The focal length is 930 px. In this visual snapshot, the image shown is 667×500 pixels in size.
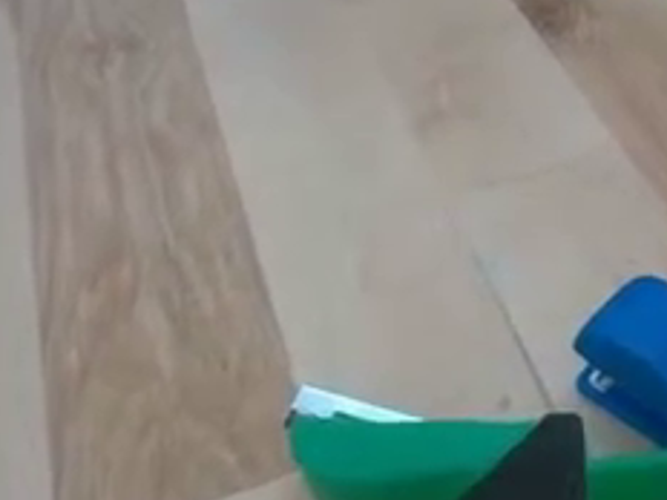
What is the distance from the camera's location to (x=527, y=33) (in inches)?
10.04

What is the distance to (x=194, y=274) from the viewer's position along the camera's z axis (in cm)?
21.5

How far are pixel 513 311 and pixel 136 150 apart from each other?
0.108 m

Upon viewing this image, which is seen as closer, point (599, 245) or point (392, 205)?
point (599, 245)

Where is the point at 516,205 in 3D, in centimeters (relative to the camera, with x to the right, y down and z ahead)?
(4.1, -1.0, 21.0)

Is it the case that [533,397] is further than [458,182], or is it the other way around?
[458,182]

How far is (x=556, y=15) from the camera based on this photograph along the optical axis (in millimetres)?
259

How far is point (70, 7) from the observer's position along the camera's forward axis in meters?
0.304

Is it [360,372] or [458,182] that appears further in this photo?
[458,182]

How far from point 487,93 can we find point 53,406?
12.3cm

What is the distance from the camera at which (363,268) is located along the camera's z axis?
206mm

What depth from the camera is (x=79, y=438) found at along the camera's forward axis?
190 millimetres

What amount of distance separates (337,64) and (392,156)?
0.141 ft

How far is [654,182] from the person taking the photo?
20.6cm

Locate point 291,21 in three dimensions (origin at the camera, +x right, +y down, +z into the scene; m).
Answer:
(-0.010, -0.064, 0.279)

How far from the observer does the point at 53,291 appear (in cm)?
22.0

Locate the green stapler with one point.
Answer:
(478,472)

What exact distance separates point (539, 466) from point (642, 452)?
6.6 cm
